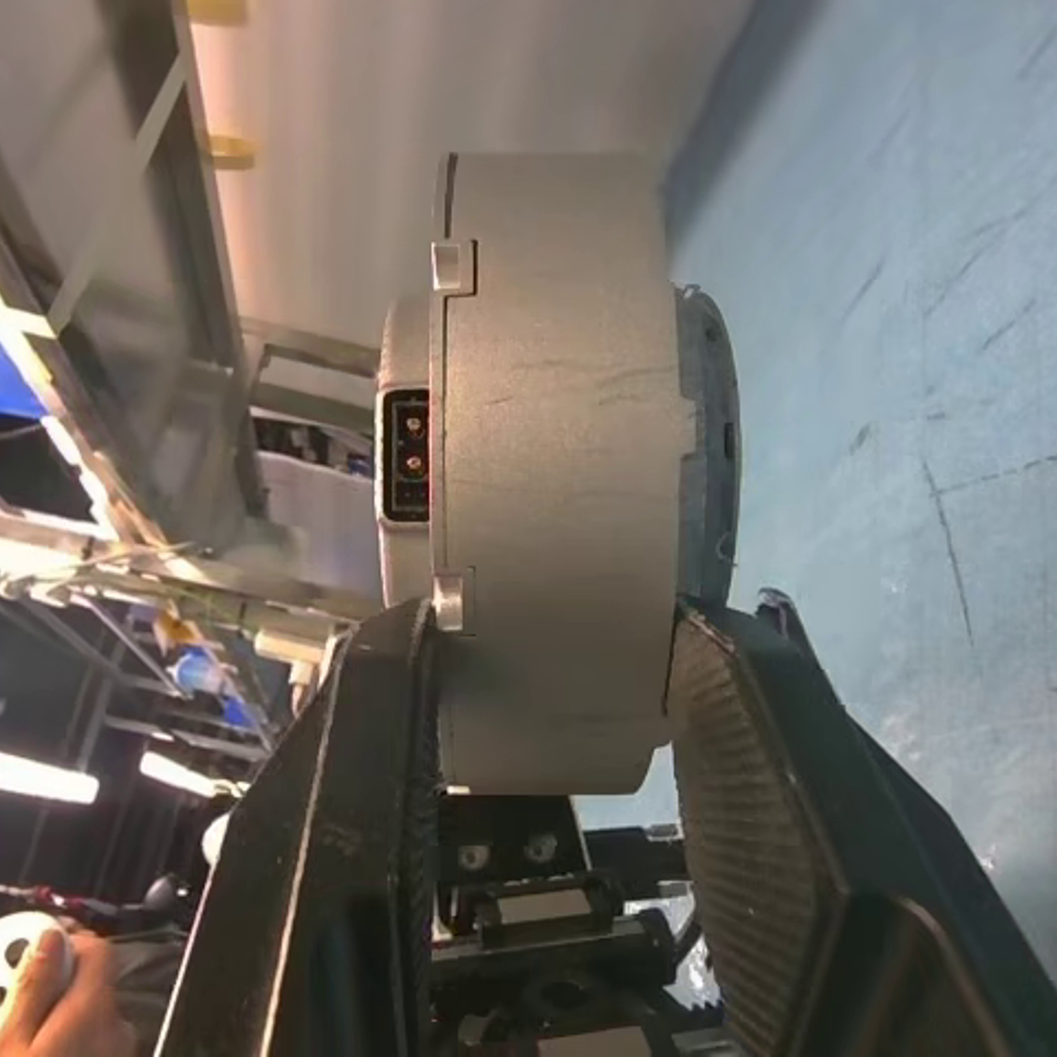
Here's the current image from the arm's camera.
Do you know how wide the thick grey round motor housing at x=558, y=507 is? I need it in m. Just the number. 0.042
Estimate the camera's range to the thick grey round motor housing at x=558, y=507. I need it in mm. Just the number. 91
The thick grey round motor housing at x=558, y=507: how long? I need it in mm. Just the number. 79
